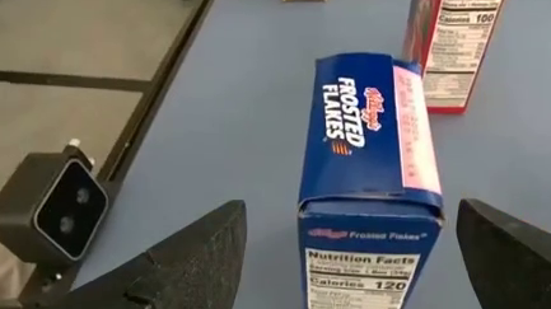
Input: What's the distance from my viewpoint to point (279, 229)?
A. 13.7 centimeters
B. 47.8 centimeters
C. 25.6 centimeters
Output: C
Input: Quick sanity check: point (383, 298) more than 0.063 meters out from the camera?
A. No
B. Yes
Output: B
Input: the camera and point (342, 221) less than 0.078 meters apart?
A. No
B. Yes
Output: A
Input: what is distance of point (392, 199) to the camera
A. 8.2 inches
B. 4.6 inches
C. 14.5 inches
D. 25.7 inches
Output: B
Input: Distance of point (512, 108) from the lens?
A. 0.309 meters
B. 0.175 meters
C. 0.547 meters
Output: A
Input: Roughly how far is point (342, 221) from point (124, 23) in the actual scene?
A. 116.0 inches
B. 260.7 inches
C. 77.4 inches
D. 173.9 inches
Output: C
